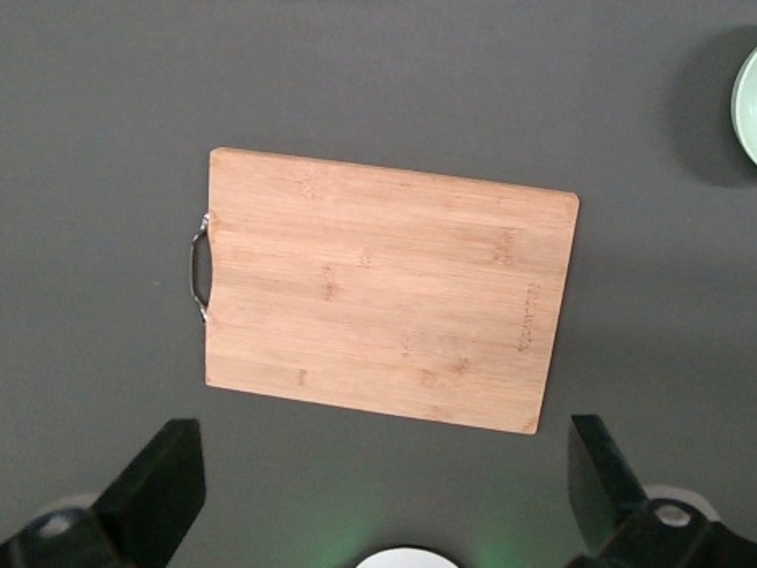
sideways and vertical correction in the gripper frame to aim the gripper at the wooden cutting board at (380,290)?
Left 3.3 centimetres, down 3.9 centimetres.
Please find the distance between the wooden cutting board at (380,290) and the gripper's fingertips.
41.6 centimetres.
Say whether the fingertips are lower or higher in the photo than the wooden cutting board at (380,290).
Lower.
